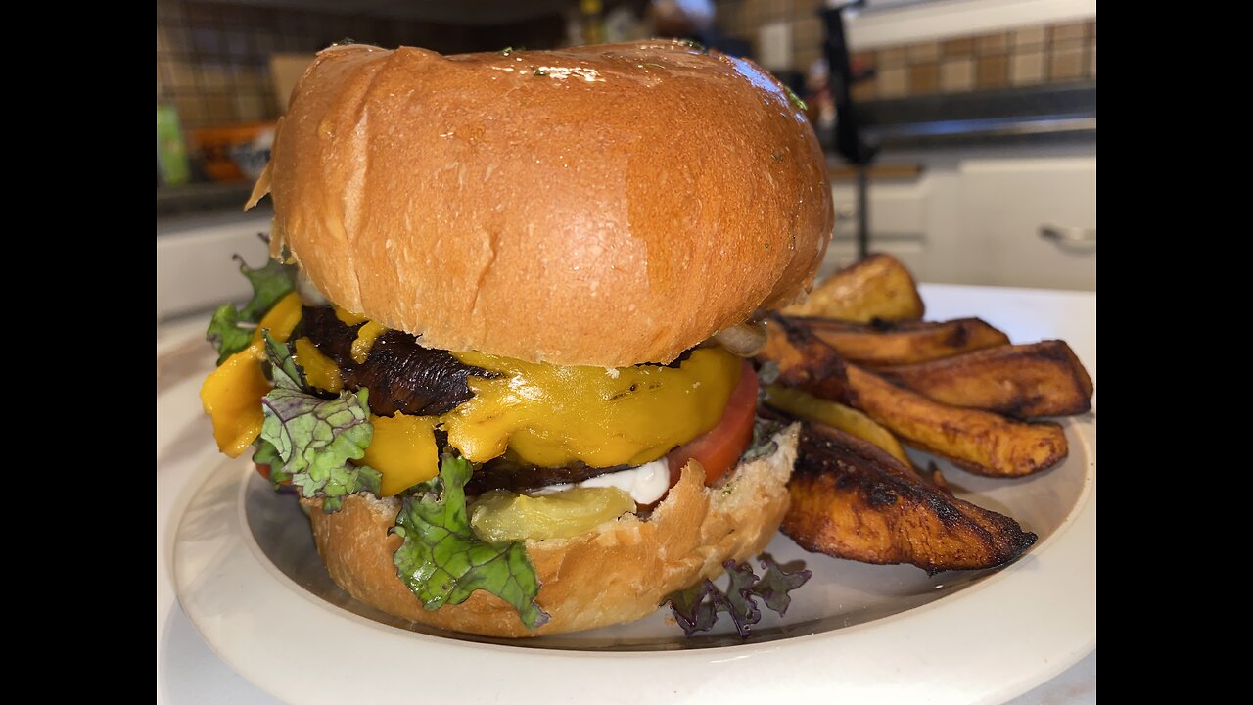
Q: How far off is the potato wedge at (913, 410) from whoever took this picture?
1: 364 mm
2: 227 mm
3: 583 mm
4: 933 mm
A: 2
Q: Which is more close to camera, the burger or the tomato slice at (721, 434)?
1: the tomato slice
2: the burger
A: 2
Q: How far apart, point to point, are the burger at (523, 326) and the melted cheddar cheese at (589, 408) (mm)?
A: 24 mm
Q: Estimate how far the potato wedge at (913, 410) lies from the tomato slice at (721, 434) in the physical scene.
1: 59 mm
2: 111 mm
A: 1
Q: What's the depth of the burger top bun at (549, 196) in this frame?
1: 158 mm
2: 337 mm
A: 1
